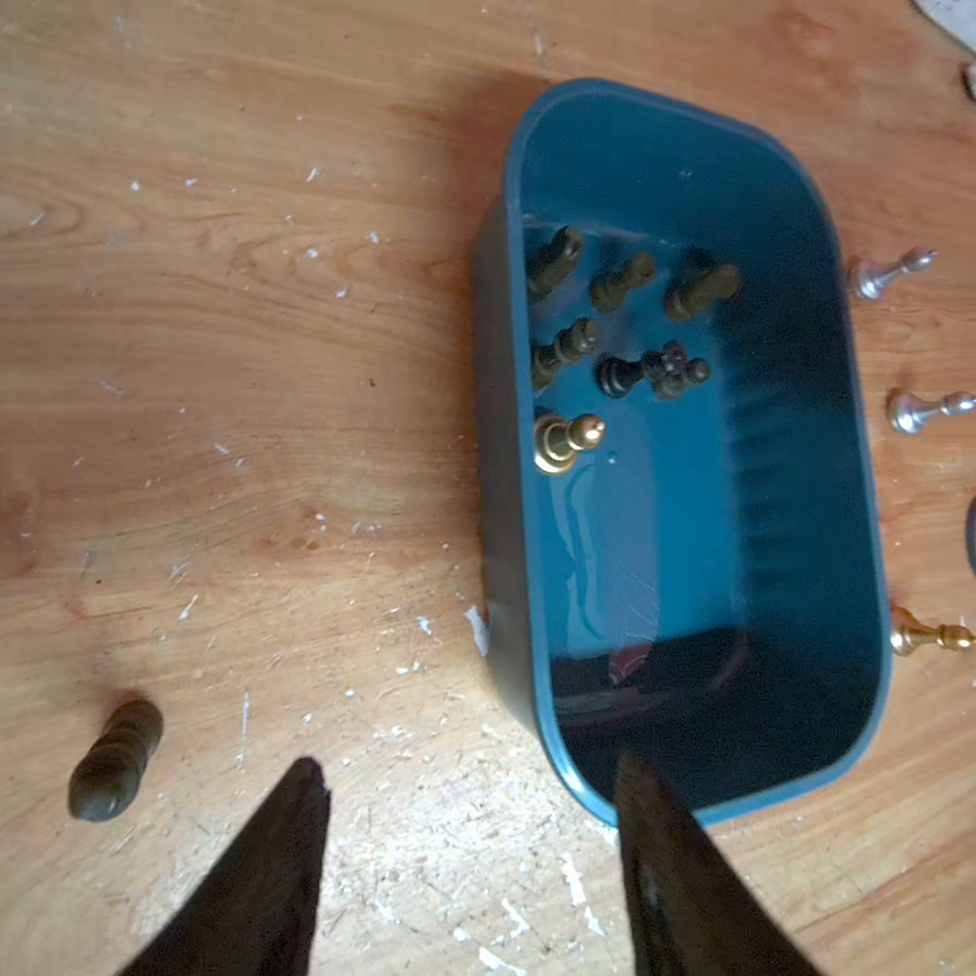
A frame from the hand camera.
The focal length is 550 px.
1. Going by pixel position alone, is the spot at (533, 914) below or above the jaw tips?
Below.
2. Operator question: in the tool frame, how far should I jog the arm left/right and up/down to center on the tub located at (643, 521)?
Right: 3.4 inches and down: 1.9 inches.
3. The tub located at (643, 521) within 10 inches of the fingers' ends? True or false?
True.
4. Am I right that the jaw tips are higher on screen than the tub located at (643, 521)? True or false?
False.
